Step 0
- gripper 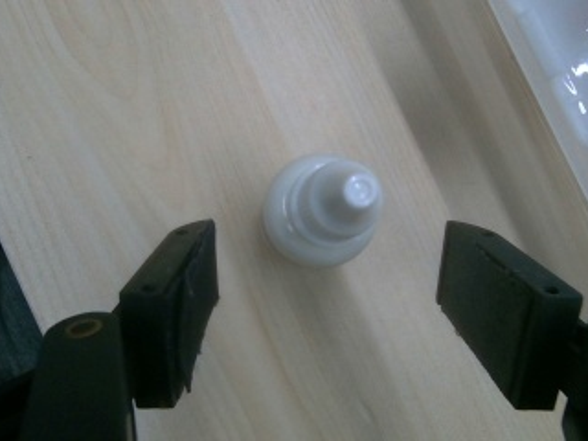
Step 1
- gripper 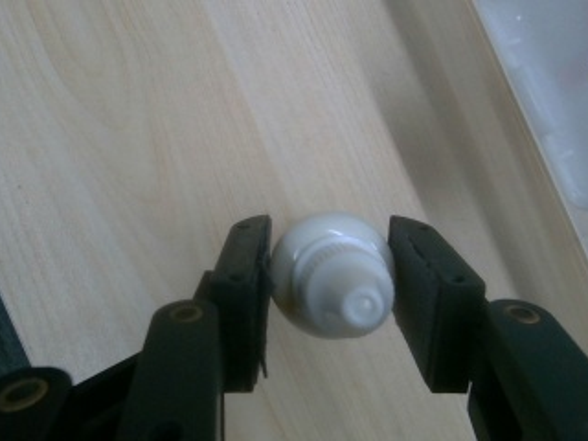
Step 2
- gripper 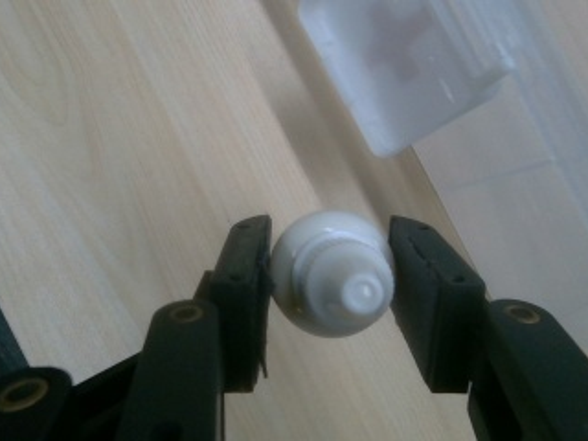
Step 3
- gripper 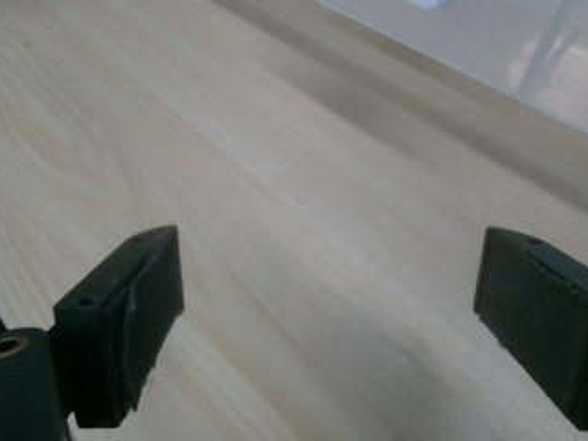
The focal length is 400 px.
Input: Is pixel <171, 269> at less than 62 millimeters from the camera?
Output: no
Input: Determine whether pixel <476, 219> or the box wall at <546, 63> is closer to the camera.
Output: pixel <476, 219>
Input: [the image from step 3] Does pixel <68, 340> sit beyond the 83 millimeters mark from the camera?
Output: no
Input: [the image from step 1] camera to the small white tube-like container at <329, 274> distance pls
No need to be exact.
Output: 81 millimeters
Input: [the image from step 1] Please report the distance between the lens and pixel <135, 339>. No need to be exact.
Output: 145 millimeters
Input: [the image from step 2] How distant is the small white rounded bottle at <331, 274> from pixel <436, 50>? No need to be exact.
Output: 91 millimeters
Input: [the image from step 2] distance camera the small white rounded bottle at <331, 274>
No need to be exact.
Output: 81 millimeters
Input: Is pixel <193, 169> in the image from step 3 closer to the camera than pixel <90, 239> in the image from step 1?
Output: no
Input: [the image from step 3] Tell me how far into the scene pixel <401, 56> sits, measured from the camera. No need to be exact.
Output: 197 millimeters
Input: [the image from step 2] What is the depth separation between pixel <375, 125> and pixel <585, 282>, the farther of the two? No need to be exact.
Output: 68 millimeters
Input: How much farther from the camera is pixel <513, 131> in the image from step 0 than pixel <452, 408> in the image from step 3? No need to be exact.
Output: 46 millimeters
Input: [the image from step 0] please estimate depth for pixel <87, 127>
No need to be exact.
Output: 146 millimeters
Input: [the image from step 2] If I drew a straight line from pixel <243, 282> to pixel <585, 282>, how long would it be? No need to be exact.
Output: 221 millimeters
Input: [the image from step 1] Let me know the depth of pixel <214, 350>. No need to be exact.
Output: 61 millimeters
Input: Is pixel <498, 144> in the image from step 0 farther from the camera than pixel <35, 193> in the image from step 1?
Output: yes
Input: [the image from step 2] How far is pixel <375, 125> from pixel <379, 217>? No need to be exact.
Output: 67 millimeters
